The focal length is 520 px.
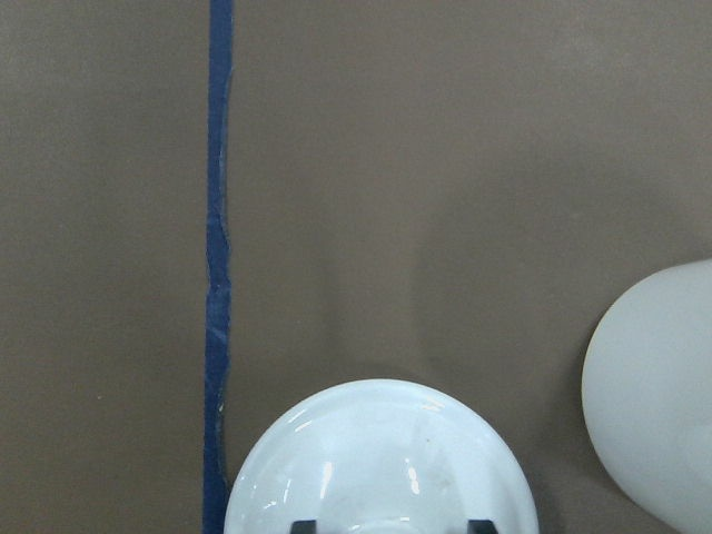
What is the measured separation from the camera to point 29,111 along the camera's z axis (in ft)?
0.688

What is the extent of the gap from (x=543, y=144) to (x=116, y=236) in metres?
0.175

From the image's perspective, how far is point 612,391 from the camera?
0.168m

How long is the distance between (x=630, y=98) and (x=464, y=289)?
0.343 feet

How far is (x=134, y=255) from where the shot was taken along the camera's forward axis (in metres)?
0.204

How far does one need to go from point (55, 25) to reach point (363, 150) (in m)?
0.139

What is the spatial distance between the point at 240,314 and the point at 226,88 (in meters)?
0.092

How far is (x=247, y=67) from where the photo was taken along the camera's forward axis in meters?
0.212

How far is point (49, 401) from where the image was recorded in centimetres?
19.8

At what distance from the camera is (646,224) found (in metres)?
0.205

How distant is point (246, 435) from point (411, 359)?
0.227 feet

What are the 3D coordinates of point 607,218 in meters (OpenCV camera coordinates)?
(0.100, -0.020, 0.205)

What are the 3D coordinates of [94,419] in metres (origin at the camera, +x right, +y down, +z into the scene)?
(-0.100, 0.058, 0.197)

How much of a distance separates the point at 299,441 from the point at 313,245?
0.074 m

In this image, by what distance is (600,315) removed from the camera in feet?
0.659

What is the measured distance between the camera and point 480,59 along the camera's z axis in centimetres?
21.2

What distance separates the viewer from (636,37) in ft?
0.699

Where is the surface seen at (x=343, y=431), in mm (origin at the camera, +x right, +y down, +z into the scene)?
(-5, 57, 181)
